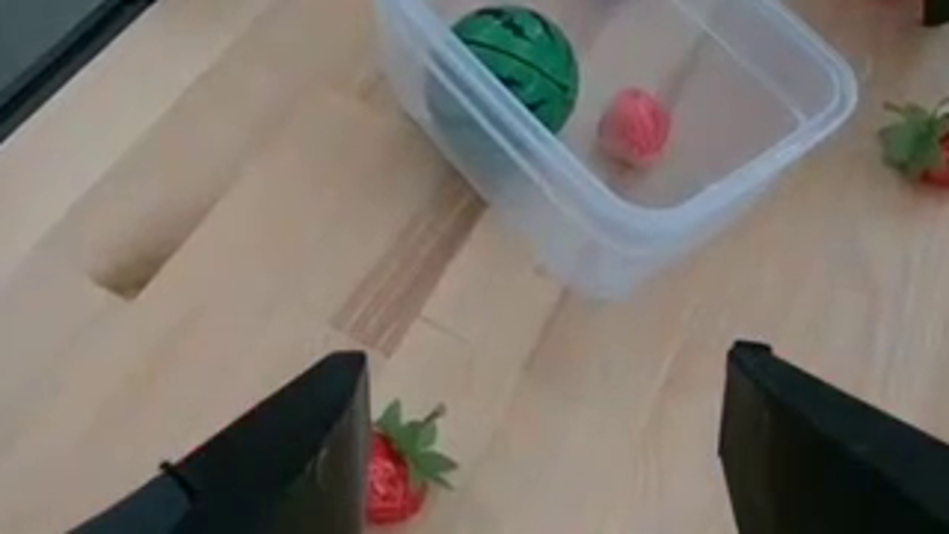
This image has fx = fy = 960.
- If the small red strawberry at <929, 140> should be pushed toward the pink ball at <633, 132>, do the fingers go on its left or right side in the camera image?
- right
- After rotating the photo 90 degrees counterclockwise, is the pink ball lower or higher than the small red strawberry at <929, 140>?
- lower
